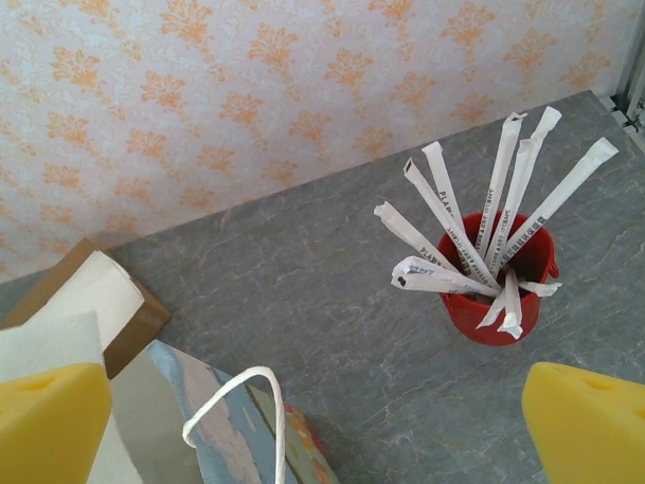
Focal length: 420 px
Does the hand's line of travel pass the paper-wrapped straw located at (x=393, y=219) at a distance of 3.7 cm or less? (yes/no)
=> no
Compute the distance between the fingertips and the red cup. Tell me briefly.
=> Roughly 36.2 cm.
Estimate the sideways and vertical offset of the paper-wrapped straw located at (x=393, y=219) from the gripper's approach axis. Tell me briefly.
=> The gripper should go 6.2 cm right and 6.6 cm down.
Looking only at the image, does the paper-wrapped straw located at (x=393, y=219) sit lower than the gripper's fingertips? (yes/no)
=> No.
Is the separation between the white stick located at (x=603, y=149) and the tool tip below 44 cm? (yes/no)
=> yes
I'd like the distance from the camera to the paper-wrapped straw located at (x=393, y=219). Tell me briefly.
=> Approximately 32.7 cm.
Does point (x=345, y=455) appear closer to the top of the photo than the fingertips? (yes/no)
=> No.
